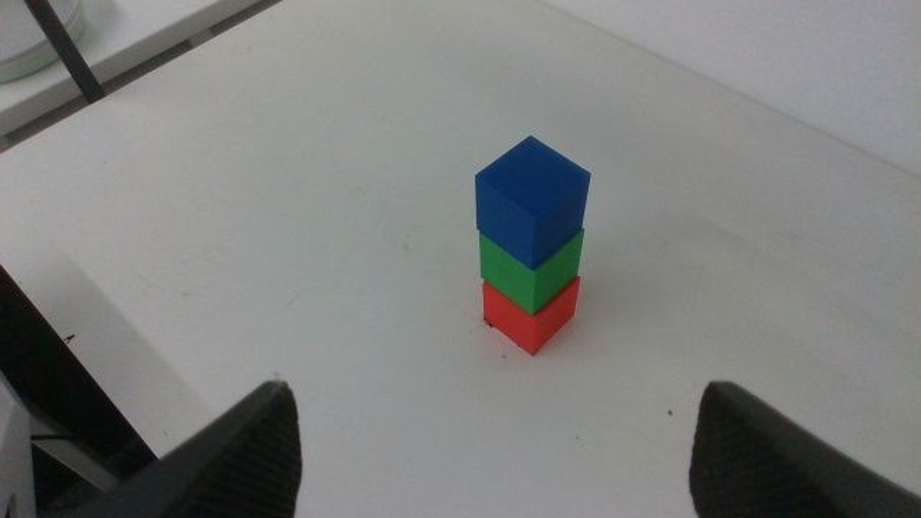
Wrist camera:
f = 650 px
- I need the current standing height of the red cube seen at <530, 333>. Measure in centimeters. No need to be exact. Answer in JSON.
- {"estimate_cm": 5}
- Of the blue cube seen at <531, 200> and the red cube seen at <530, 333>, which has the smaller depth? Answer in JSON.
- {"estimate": "blue cube"}
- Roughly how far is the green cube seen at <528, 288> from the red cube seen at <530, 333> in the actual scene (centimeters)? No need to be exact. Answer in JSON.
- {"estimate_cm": 5}
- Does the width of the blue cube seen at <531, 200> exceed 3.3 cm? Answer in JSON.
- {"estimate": true}
